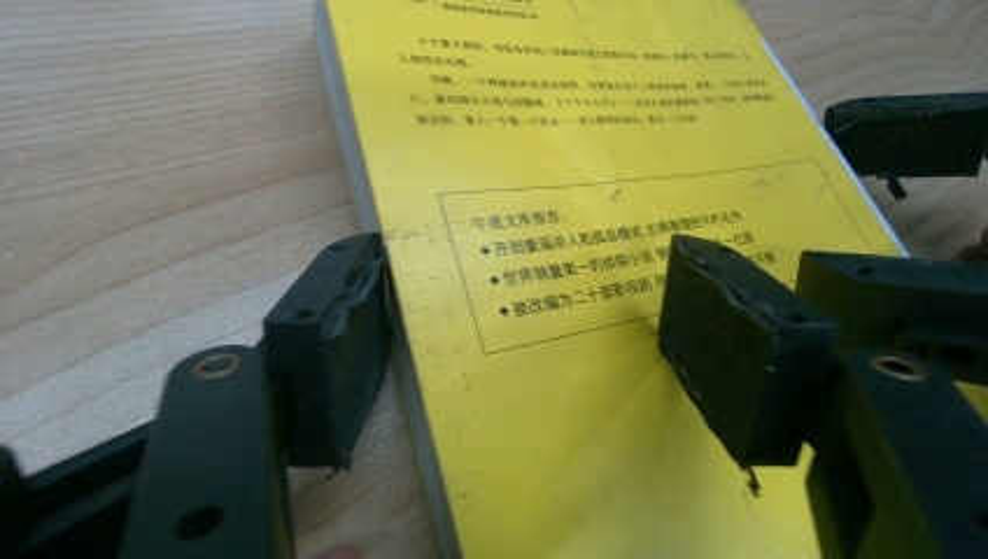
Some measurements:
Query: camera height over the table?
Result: 10.7 cm
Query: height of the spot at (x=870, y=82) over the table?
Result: 0.0 cm
